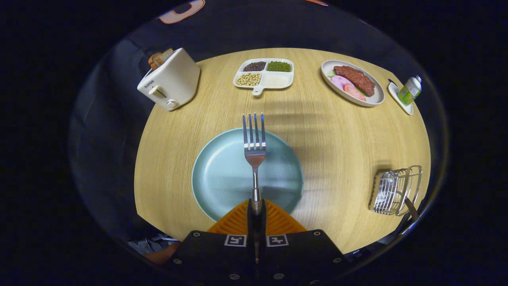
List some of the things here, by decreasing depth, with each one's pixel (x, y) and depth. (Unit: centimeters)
- white divided tray: [274, 80], 29.9 cm
- white toaster: [172, 84], 25.3 cm
- light blue plate: [222, 178], 24.6 cm

